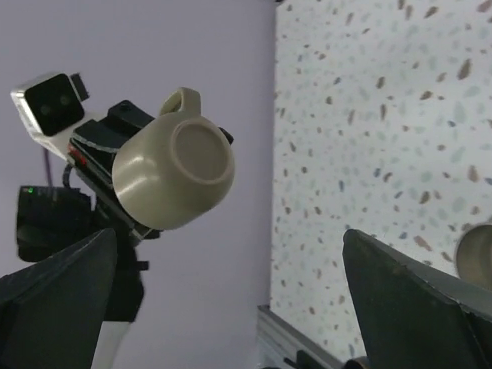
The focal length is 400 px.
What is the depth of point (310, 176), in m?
0.767
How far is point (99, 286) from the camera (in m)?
0.131
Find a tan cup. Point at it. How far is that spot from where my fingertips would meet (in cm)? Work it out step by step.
Where the fingertips would meet: pixel (229, 233), depth ~ 14.9 cm
Tan cup: pixel (172, 172), depth ~ 20.7 cm
Forward = object depth - fingertip depth = 20.7 - 14.9 = 5.8 cm
Right of the fingertips ~ -3.0 cm
Down from the fingertips ~ -2.5 cm
Straight-line distance = sqrt(forward**2 + right**2 + down**2) = sqrt(5.8**2 + (-3.0)**2 + (-2.5)**2) = 7.0 cm
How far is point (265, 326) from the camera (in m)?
0.929
